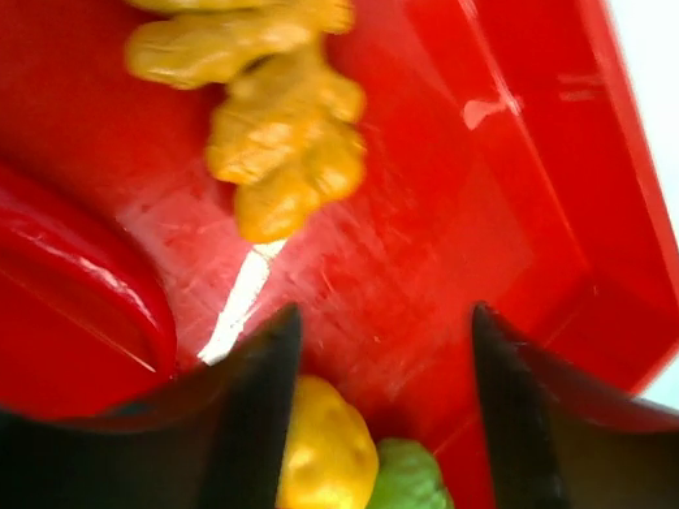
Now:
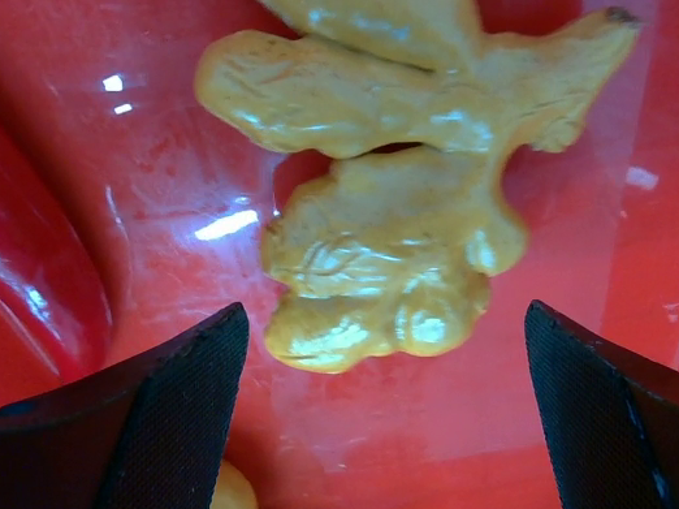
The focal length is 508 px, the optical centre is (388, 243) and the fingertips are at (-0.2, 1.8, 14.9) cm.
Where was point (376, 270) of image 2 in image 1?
[281, 137]
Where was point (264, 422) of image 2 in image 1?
[306, 332]
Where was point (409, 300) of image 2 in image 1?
[312, 154]
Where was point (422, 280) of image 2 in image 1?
[312, 135]
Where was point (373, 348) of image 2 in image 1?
[308, 199]
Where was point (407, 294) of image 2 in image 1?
[309, 150]
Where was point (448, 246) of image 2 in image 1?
[315, 105]
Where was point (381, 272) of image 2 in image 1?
[286, 138]
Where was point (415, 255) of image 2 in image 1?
[300, 118]
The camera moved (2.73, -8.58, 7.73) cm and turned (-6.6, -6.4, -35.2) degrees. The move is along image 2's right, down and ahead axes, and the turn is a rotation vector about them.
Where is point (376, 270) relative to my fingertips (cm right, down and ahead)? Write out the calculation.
Match in image 1: (281, 137)
Lens distortion: small
With the camera's turn undone = (281, 137) rotated by (6.6, 6.4, 35.2) degrees = (433, 52)
Shift in y = 52 - 270 = -218 px
Pixels from centre = 52 - 243 = -191 px
Depth = (focal length · move down - pixels from centre · move ahead) / shift = (508 · (-8.58) - (-191) · 7.73) / (-218) = (-4358.64 - (-1476.43)) / (-218) = -2882.21 / (-218) = 13.2 cm
Right of the camera = (x - centre x) · depth / focal length = (376 - 388) · 13.2 / 508 = -0.3 cm
Down from the camera = (y - centre y) · depth / focal length = (270 - 243) · 13.2 / 508 = 0.7 cm
From the fingertips = (right, down, depth) - fingertips = (-0.3, 0.7, 13.2) - (-0.2, 1.8, 14.9) = (-0.1, -1.1, -1.7) cm
If I closed now, would that point be between the fingertips? no
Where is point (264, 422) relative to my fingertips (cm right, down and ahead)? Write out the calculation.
Match in image 1: (306, 332)
Lens distortion: small
With the camera's turn undone = (306, 332) rotated by (6.6, 6.4, 35.2) degrees = (342, 230)
Shift in y = 230 - 422 = -192 px
Pixels from centre = 230 - 243 = -13 px
Depth = (focal length · move down - pixels from centre · move ahead) / shift = (508 · (-8.58) - (-13) · 7.73) / (-192) = (-4358.64 - (-100.49)) / (-192) = -4258.15 / (-192) = 22.2 cm
Right of the camera = (x - centre x) · depth / focal length = (264 - 388) · 22.2 / 508 = -5.4 cm
Down from the camera = (y - centre y) · depth / focal length = (422 - 243) · 22.2 / 508 = 7.8 cm
From the fingertips = (right, down, depth) - fingertips = (-5.4, 7.8, 22.2) - (-0.2, 1.8, 14.9) = (-5.2, 6.0, 7.3) cm
If I closed now, would that point be between the fingertips? no
